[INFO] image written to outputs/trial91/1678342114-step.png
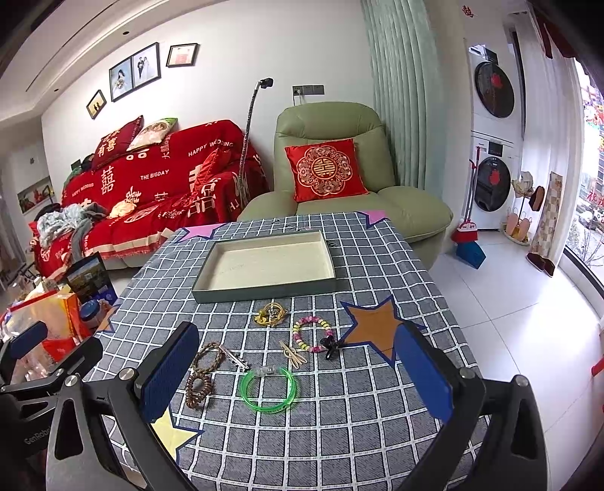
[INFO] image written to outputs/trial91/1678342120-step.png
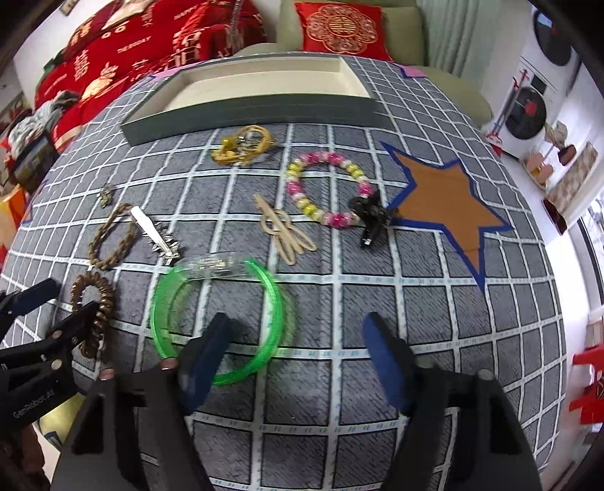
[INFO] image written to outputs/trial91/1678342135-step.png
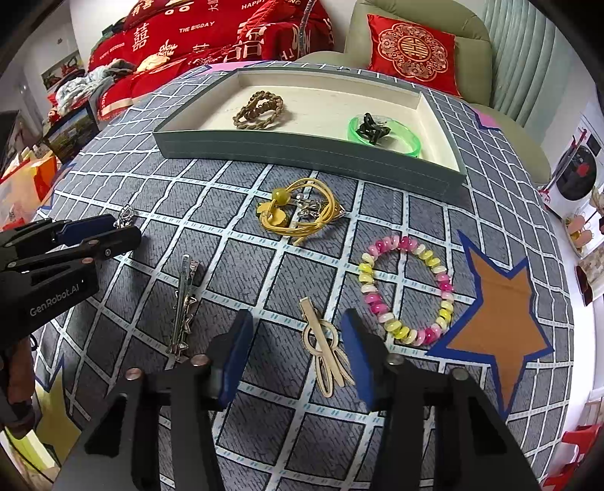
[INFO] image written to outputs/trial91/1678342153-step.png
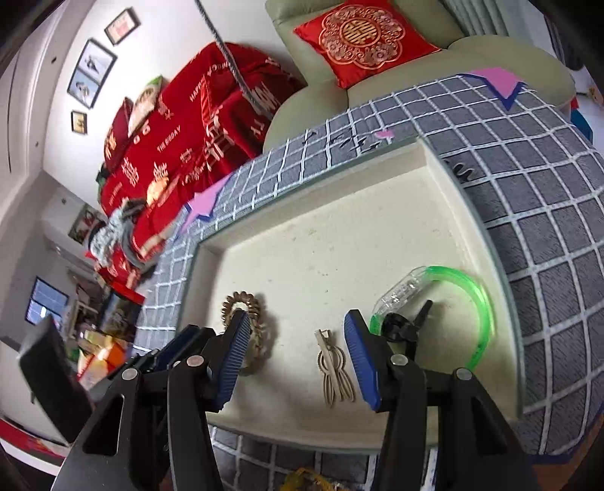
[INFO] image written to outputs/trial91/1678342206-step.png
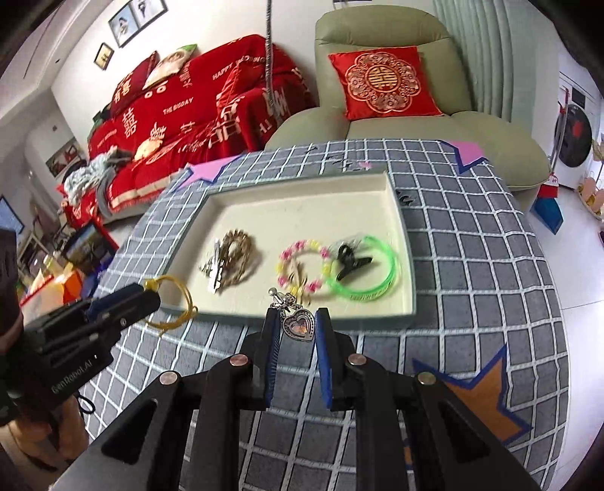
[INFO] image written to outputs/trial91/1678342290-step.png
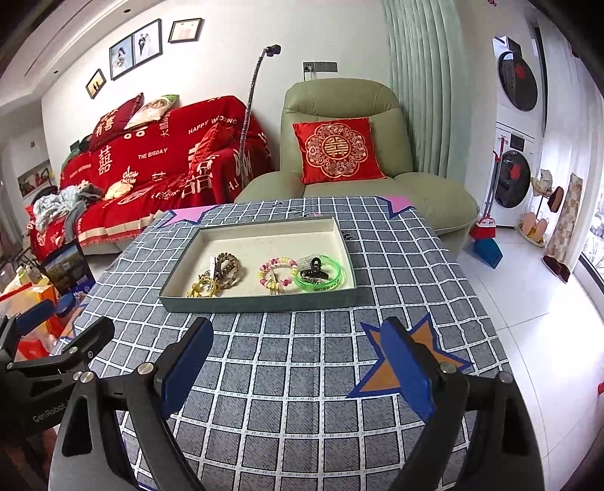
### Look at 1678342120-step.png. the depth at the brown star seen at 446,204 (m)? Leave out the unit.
0.16

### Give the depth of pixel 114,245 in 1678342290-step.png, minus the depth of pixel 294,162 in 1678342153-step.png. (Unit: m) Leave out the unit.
0.95

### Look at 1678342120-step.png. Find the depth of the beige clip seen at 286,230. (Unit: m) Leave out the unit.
0.15

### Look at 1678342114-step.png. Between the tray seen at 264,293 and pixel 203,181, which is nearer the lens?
tray seen at 264,293

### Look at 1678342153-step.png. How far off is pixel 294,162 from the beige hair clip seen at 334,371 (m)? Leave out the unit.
0.27

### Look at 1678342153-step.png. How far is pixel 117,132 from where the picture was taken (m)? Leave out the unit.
1.27

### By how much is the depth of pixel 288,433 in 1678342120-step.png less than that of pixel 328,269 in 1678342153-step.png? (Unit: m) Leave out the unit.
0.09

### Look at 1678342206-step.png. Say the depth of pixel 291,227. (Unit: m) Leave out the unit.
0.31

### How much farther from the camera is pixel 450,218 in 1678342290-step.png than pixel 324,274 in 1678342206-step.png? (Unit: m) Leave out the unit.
0.49

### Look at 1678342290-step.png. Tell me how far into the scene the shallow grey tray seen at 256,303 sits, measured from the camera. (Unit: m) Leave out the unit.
0.30

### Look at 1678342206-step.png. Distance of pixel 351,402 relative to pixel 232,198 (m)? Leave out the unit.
0.36

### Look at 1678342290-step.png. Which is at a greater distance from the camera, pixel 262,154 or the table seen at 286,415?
pixel 262,154

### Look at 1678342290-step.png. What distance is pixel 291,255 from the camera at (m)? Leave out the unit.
0.42

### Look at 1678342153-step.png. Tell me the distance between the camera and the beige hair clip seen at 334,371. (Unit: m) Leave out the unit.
0.14

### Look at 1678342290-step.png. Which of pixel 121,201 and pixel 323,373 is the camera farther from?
pixel 121,201

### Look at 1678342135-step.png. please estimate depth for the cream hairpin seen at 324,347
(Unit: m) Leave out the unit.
0.12

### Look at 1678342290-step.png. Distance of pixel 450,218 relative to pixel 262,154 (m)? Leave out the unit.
1.23

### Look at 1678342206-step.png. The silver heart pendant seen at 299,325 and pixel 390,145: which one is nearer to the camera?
silver heart pendant seen at 299,325

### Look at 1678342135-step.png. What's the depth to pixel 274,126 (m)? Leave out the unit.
0.22

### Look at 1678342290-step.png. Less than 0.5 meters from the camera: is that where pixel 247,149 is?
no

